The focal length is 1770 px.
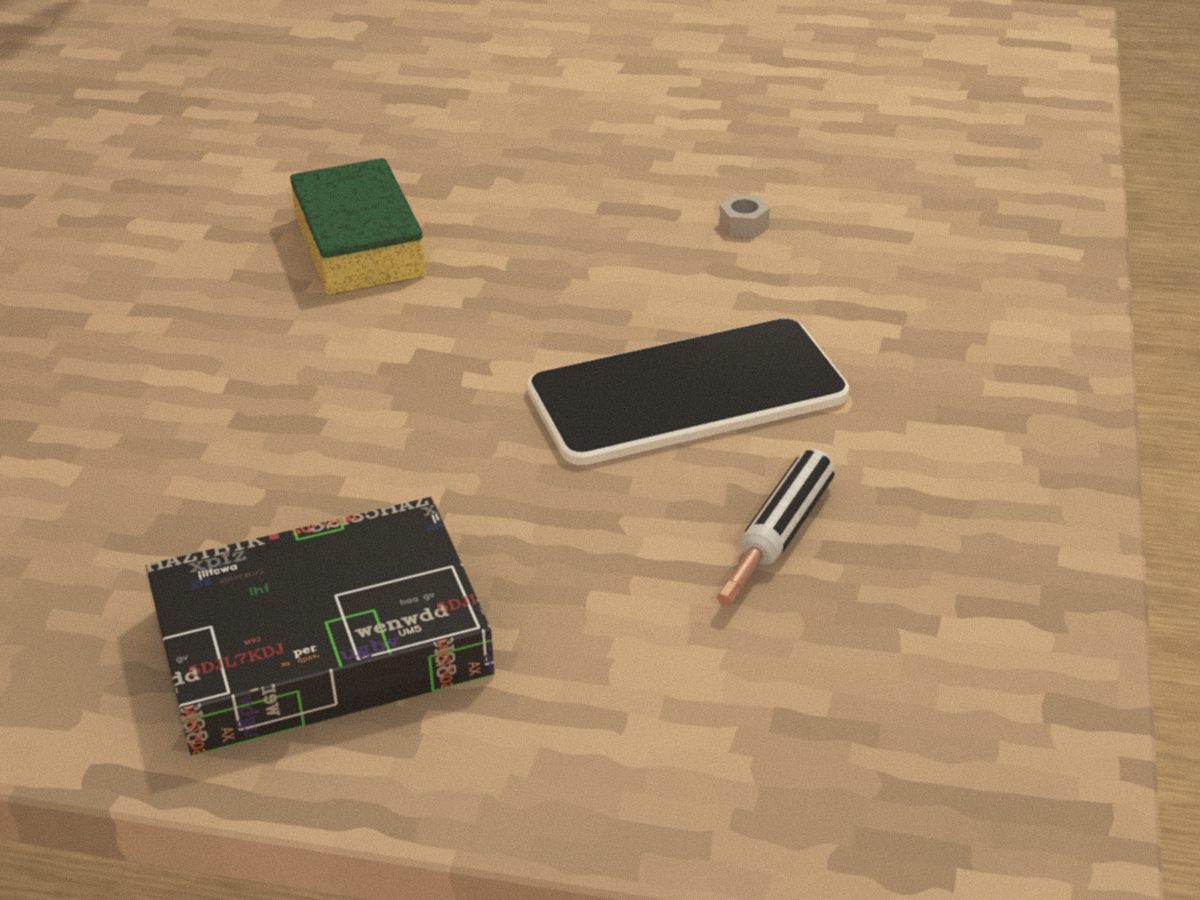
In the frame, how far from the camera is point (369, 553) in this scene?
0.785 meters

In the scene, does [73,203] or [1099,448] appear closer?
[1099,448]

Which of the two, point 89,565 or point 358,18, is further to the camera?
point 358,18

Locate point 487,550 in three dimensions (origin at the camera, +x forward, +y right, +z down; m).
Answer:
(0.829, -0.053, 0.047)

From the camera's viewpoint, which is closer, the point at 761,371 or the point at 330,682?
the point at 330,682

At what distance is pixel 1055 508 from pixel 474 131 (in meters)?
0.481

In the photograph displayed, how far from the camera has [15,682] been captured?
76.6 cm

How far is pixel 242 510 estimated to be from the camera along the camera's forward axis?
2.800ft

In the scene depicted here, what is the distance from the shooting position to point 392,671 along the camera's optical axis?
2.435 ft

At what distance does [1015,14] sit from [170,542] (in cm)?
74.9

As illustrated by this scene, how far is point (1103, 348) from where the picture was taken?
948 millimetres

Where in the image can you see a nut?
(744, 216)

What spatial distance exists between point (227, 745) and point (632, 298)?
372mm

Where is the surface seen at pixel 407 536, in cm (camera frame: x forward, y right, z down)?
(79.4, -8.6, 3.9)

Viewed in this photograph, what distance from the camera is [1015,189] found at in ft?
3.534

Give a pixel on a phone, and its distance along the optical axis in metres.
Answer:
[685, 390], 0.910 metres

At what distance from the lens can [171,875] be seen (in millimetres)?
1676

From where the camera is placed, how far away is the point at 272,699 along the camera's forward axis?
2.388 feet

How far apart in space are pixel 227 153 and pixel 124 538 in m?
0.367
